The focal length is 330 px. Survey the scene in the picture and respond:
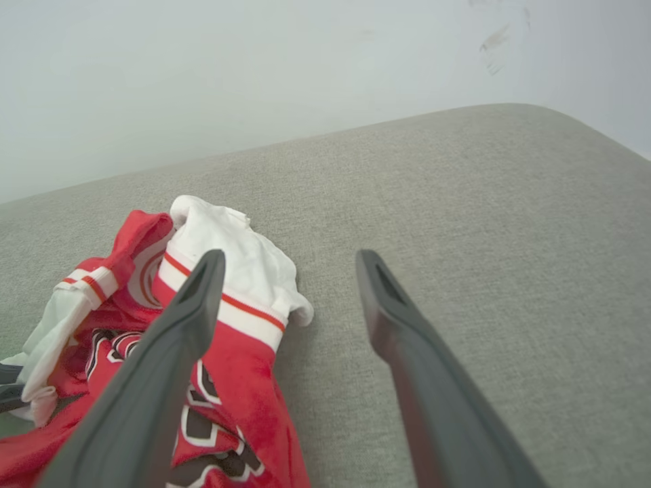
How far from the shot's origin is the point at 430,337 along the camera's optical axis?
0.079 metres

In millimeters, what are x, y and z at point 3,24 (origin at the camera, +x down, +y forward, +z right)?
(-339, 425, -491)

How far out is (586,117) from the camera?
66.7cm

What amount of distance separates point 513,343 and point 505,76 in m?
0.570

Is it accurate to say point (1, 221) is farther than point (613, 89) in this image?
No

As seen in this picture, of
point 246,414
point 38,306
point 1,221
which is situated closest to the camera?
point 246,414

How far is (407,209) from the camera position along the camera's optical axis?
0.280 m

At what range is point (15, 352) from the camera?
21.0 centimetres

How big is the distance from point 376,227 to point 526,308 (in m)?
0.111

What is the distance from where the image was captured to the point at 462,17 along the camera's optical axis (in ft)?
1.723

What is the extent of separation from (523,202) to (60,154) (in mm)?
733

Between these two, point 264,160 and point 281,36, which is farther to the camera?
point 281,36

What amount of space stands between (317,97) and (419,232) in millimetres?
409

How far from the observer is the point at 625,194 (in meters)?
0.275

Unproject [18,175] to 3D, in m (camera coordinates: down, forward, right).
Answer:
(-0.138, 0.583, -0.616)

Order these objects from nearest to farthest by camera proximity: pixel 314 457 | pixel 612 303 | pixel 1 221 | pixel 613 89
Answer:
pixel 314 457 → pixel 612 303 → pixel 1 221 → pixel 613 89

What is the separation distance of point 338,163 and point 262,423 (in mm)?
271

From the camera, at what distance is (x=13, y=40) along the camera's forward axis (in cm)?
44.0

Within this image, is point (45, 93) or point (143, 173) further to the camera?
point (45, 93)

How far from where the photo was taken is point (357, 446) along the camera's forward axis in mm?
162

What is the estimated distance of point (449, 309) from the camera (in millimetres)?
211

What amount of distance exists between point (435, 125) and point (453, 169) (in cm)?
10.7

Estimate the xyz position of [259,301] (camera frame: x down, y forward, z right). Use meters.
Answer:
(0.028, 0.160, -0.032)
